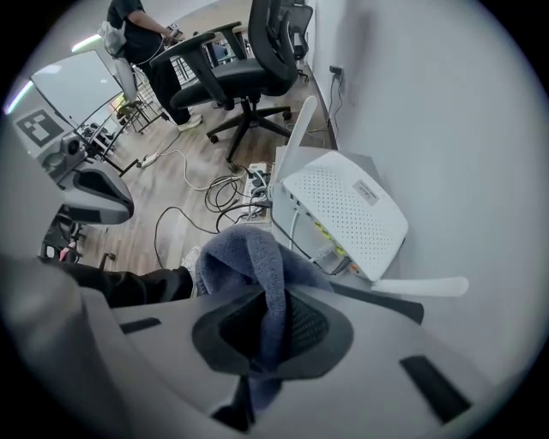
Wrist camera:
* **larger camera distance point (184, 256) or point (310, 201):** Point (184, 256)
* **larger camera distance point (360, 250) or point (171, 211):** Point (171, 211)
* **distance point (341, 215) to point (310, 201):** 4.3 cm
